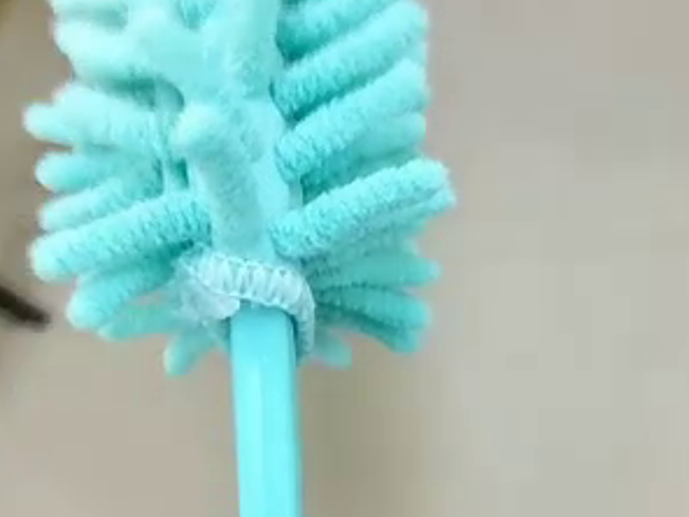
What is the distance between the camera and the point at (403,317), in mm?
Roughly 144 mm from the viewpoint.

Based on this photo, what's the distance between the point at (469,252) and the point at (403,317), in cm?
That's roughly 31.1 cm.

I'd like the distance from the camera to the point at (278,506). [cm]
About 12.1 cm.

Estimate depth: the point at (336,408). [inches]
Roughly 16.9 in.

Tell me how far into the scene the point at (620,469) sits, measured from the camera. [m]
Around 0.403 m.

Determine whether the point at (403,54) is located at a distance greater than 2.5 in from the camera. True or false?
true

